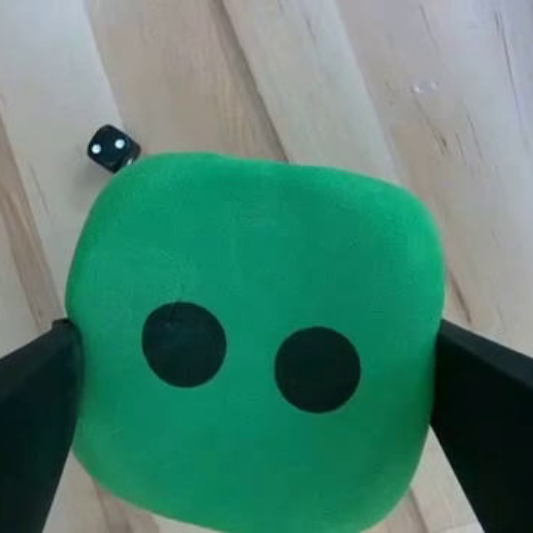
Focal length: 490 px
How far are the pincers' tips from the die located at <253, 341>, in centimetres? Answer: 1.3 centimetres
